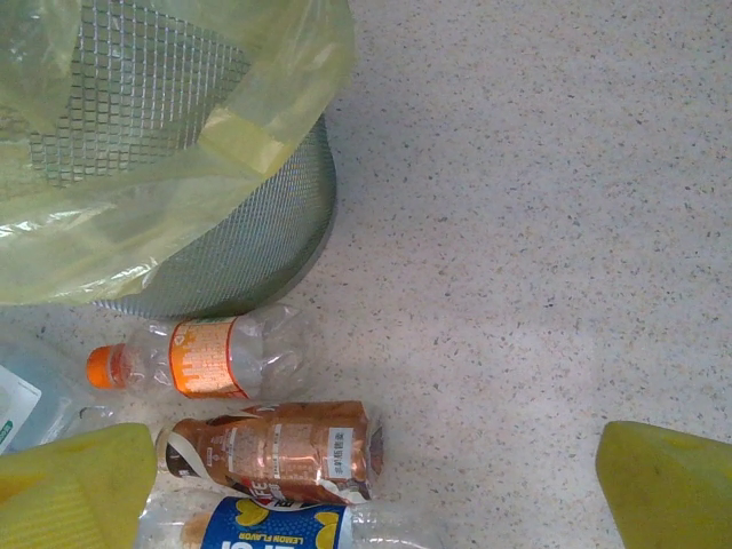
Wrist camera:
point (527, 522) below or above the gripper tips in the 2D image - below
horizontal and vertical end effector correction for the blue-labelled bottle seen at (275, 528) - 54 mm left, then 164 mm down
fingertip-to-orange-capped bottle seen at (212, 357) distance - 209 mm
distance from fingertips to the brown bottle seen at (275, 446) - 185 mm
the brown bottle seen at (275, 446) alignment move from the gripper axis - 56 mm left, then 129 mm down
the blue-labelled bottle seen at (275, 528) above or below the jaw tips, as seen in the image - below
